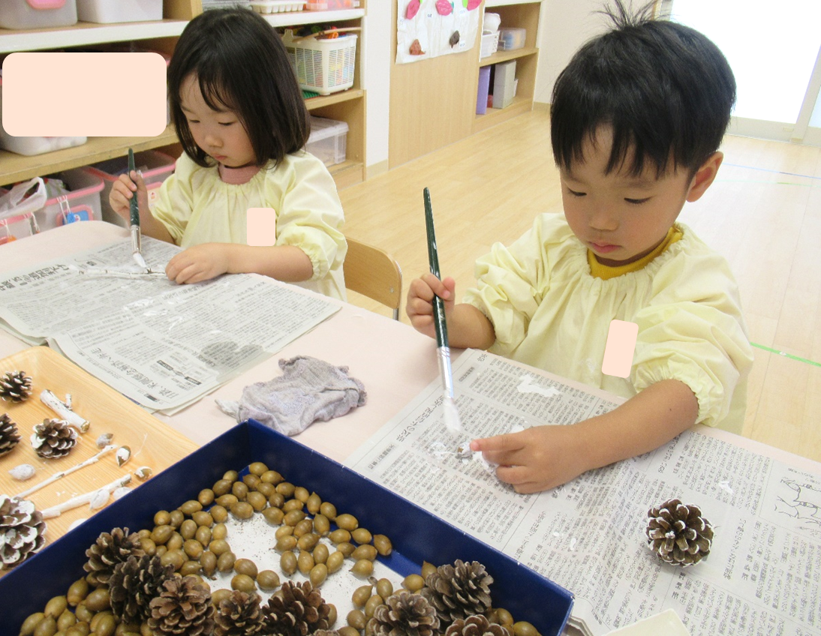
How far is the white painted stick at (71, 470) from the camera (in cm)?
54.6
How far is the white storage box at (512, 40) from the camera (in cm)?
410.5
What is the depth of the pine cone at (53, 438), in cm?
56.2
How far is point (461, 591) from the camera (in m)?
0.423
